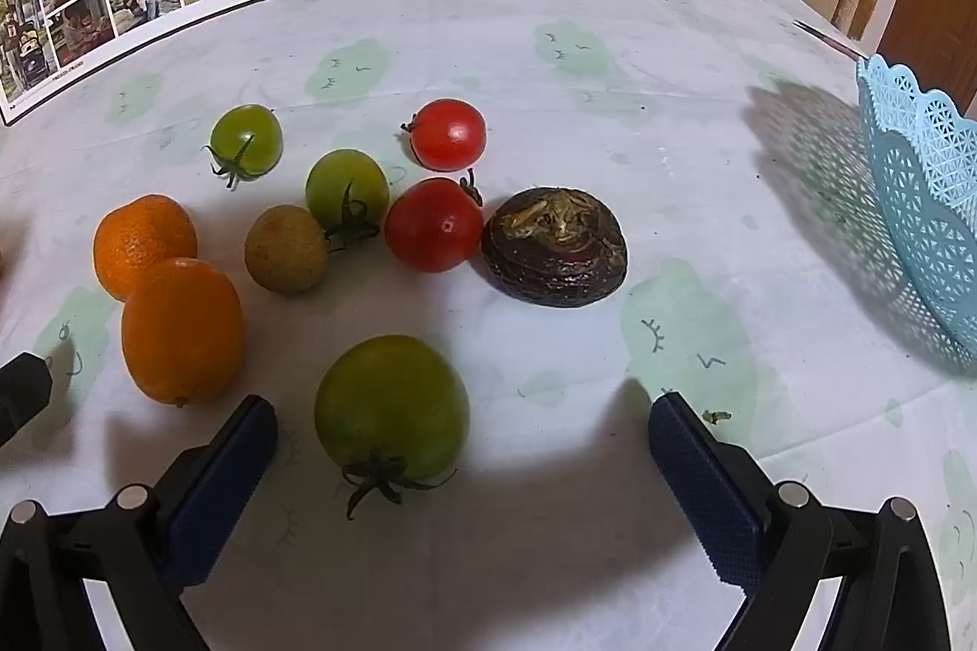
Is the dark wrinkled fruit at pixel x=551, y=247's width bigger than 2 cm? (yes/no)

yes

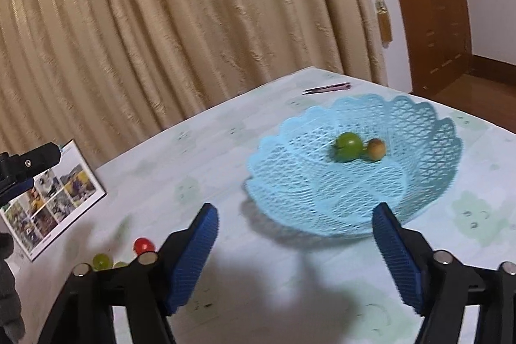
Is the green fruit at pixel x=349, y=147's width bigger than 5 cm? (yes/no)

no

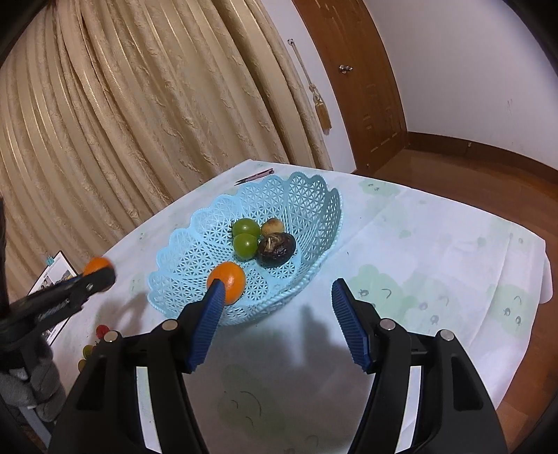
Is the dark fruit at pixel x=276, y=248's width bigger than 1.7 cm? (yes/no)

yes

